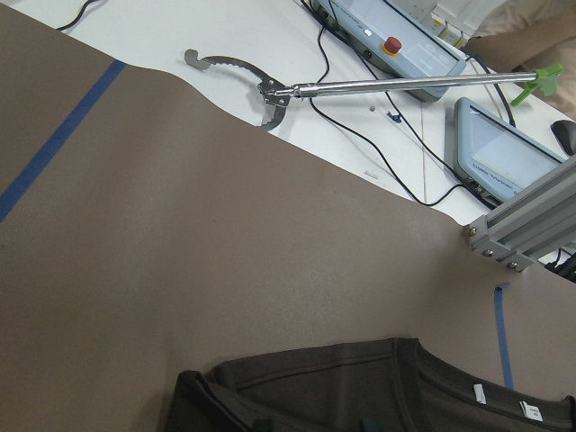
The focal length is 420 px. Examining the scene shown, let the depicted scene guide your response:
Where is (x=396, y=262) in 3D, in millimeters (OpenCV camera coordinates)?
(95, 39, 369)

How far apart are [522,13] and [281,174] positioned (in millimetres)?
1048

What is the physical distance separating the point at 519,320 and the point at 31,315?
0.402m

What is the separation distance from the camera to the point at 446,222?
0.425 metres

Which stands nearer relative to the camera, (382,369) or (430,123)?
(382,369)

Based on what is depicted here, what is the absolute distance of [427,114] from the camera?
29.81 inches

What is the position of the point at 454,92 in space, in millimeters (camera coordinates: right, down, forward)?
(341, -258, 856)

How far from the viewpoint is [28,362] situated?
0.215 metres

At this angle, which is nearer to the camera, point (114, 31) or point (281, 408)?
point (281, 408)

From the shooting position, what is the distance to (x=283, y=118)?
1.885 feet

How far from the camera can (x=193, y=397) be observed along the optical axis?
0.765 ft

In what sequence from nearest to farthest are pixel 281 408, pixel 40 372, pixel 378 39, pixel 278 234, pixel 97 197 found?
1. pixel 40 372
2. pixel 281 408
3. pixel 97 197
4. pixel 278 234
5. pixel 378 39

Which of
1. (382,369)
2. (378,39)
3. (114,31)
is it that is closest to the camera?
(382,369)

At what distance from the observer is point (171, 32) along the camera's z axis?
1.877 feet

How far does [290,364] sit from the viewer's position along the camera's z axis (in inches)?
10.85

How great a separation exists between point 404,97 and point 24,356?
70.2 centimetres

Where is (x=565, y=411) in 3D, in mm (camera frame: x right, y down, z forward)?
(240, 168, 360)

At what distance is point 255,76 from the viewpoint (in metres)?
0.593

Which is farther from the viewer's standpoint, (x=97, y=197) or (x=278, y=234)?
(x=278, y=234)

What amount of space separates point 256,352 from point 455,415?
0.531ft

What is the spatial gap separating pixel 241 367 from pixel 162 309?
6.1cm

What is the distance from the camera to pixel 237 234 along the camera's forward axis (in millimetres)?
313

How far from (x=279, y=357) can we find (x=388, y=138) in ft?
1.549
